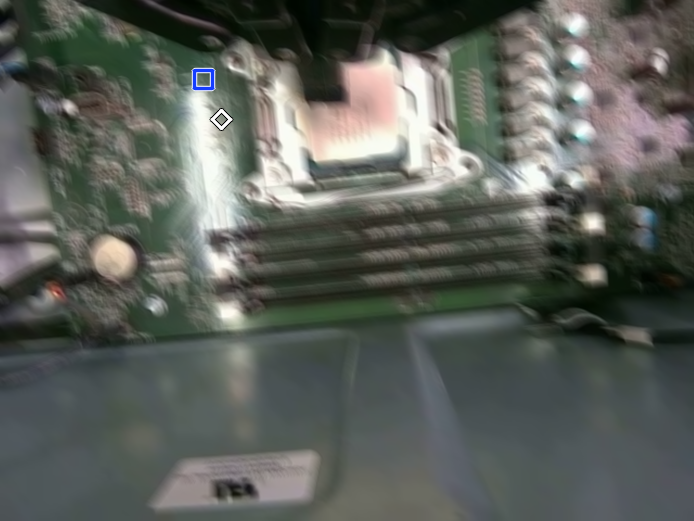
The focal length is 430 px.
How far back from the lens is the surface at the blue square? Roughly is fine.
about 186 mm
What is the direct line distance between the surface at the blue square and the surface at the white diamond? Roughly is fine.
about 19 mm
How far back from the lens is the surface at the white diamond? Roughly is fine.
about 187 mm
